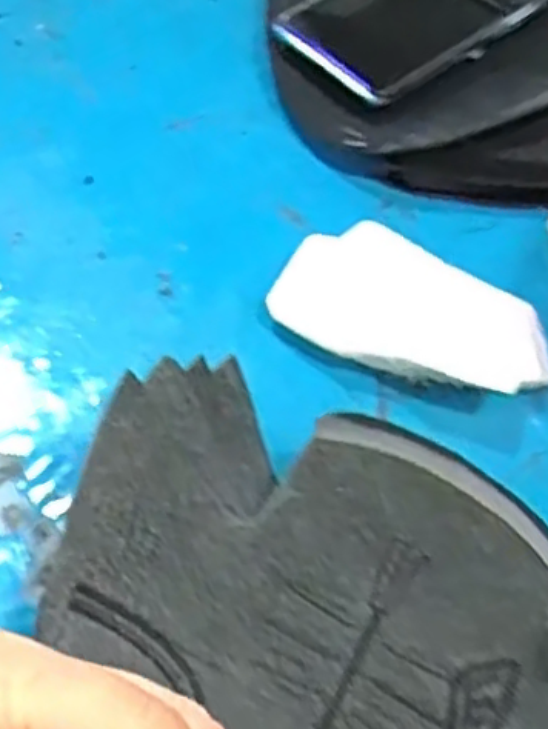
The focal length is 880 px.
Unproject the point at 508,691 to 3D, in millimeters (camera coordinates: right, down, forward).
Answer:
(68, 95, 255)

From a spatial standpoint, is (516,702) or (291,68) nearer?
(516,702)

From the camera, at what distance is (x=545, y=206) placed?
41.6cm

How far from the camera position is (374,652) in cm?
25.6

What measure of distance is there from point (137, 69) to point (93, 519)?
26.4 cm

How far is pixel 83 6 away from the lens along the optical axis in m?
0.46

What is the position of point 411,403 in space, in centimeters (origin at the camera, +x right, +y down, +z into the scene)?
(5.4, 1.6, 35.3)

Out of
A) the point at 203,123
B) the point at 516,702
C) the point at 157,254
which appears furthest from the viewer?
the point at 203,123

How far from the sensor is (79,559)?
0.833 feet

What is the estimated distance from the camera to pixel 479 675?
25.7cm

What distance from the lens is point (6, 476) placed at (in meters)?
0.32

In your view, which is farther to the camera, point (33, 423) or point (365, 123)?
point (365, 123)

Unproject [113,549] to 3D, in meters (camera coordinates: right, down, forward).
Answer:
(-0.048, 0.056, 0.258)

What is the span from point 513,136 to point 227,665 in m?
0.27

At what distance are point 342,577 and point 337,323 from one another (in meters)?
0.12

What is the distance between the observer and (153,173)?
1.326 feet

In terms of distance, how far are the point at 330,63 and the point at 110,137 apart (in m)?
0.11

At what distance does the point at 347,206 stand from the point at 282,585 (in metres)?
0.20

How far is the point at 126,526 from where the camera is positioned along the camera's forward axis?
0.26m

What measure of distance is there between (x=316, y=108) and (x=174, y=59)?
0.256ft

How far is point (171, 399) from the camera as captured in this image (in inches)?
11.44

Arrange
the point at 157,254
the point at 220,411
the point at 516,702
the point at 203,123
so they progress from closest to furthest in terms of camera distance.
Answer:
the point at 516,702 < the point at 220,411 < the point at 157,254 < the point at 203,123

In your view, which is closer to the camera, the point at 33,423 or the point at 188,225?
the point at 33,423
